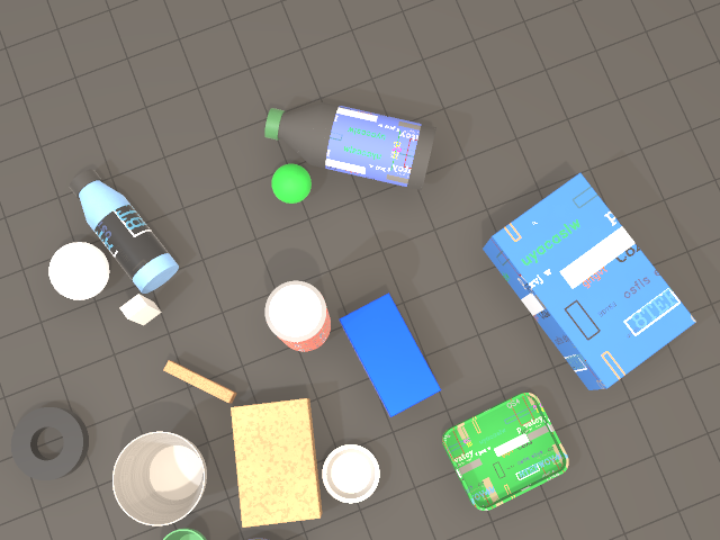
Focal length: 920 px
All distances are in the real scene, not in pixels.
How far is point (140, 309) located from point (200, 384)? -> ~0.094 m.
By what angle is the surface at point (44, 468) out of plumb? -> ~90°.
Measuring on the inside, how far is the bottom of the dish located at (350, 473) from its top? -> ~0.013 m.
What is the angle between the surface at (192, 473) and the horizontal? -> ~0°.
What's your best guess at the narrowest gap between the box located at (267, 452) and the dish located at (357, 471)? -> ~0.005 m.
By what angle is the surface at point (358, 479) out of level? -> ~0°.
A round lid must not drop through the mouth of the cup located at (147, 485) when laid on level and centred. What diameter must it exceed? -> ~0.079 m.
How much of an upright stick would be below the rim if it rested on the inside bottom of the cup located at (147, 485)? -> ~0.079 m.
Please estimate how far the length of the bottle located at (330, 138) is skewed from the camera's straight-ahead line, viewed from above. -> ~77°.
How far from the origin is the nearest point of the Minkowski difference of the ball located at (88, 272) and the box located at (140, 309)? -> ~0.036 m.
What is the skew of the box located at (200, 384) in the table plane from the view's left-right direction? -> ~26°.
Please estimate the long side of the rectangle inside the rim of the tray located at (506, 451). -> ~0.097 m.
